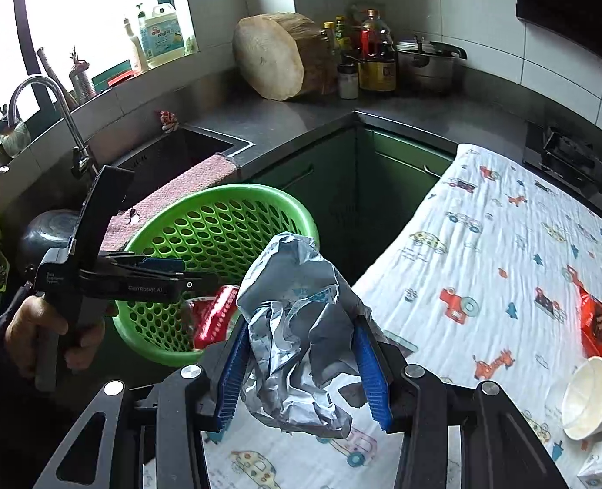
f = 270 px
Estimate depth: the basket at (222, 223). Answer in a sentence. The basket at (222, 223) is at a depth of 16.5 inches.
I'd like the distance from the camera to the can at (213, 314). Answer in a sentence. The can at (213, 314) has a depth from the camera of 13.5 inches.
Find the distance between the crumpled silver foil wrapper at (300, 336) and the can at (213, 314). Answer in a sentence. The real-world distance between the crumpled silver foil wrapper at (300, 336) and the can at (213, 314) is approximately 10.9 inches.
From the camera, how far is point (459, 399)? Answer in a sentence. The distance from the camera to point (459, 399) is 2.4 inches.
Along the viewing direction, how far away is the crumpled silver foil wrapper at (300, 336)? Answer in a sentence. The distance from the camera to the crumpled silver foil wrapper at (300, 336) is 3.9 inches.
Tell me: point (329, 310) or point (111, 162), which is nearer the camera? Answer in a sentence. Between point (329, 310) and point (111, 162), the one closer to the camera is point (329, 310).
